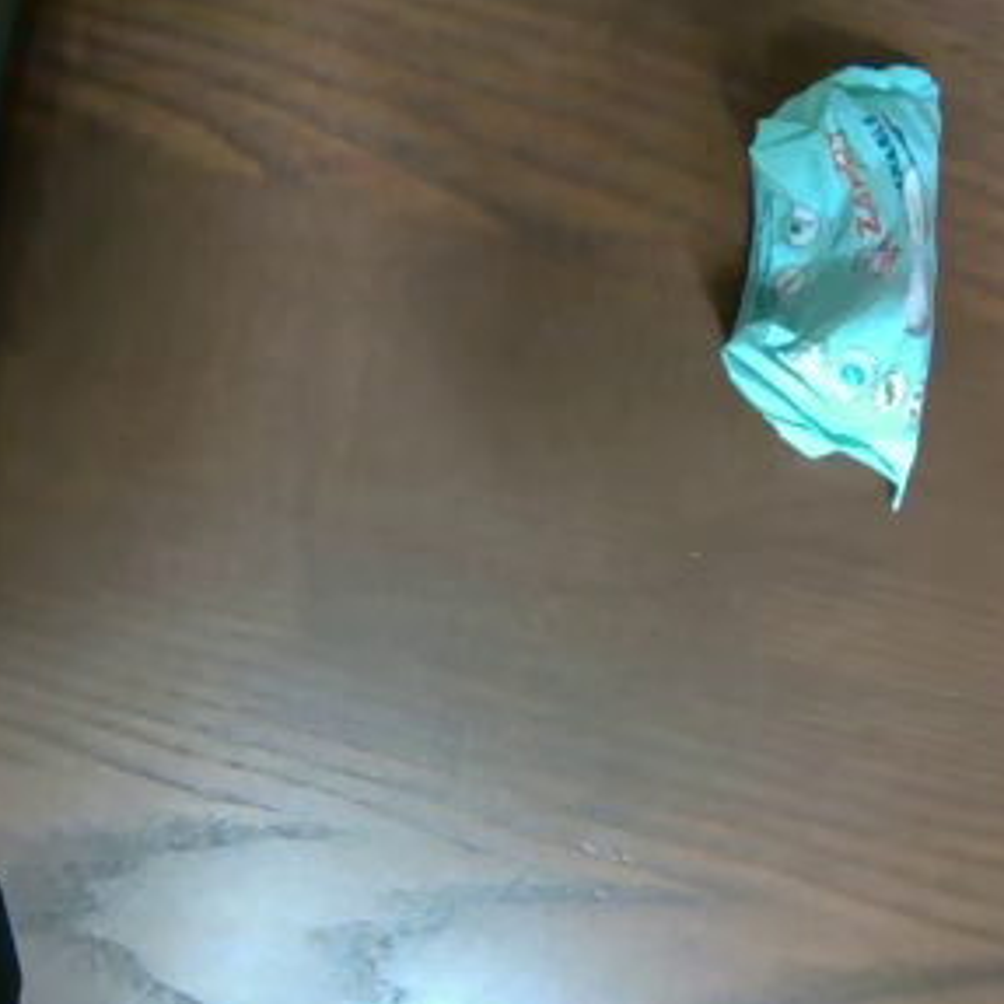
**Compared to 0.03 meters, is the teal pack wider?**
Yep.

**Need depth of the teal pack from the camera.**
Looks like 0.301 meters.

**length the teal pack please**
Looks like 0.108 meters.

